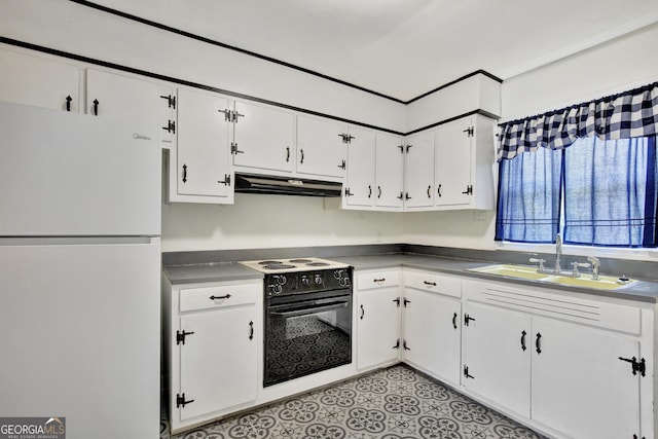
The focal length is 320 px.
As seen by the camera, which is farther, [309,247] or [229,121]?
[309,247]

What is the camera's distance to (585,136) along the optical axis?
7.26ft

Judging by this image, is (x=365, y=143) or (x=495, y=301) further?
(x=365, y=143)

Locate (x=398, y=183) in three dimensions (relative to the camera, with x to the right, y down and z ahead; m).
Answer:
(0.71, -0.37, 3.25)

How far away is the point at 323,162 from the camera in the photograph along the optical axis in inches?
108

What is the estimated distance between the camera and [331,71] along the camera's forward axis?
2.73m

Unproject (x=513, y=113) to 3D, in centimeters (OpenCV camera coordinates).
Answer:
(158, -91, 273)

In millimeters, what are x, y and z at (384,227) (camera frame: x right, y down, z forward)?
(612, 92, 3547)

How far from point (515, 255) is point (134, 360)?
9.02 ft

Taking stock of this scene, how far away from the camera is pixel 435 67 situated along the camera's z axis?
2.63 metres

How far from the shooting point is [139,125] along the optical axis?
142cm

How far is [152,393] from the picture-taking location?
1.44 m

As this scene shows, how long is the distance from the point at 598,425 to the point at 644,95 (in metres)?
1.97

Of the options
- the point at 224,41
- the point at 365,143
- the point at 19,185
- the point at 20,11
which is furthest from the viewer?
the point at 365,143

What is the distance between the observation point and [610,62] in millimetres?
2186

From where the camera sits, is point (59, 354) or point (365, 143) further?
point (365, 143)

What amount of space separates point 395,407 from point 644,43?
290 cm

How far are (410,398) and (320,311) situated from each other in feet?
3.03

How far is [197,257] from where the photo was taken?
2482mm

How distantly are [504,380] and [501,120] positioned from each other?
210 cm

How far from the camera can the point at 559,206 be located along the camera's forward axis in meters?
2.43

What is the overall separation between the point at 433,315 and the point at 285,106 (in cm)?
206

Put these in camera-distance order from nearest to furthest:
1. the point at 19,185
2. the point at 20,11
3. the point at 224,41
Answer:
the point at 19,185, the point at 20,11, the point at 224,41
